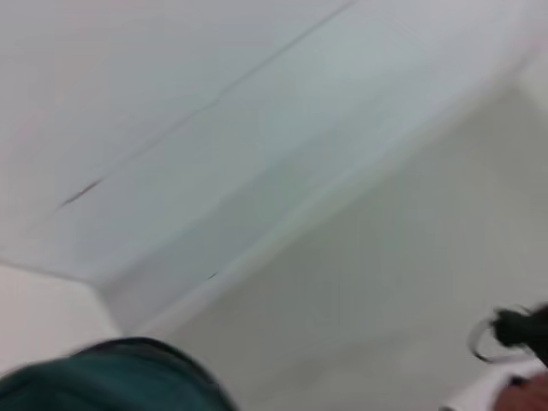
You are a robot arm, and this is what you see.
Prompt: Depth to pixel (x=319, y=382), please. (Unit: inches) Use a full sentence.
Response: The camera is separated from pixel (x=319, y=382) by 56.6 in.

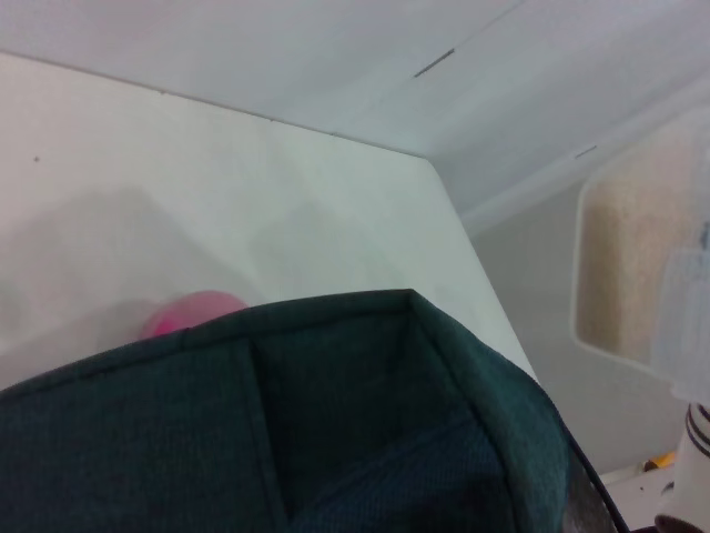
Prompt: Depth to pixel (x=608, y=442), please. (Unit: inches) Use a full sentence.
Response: The camera is separated from pixel (x=608, y=442) by 58.5 in.

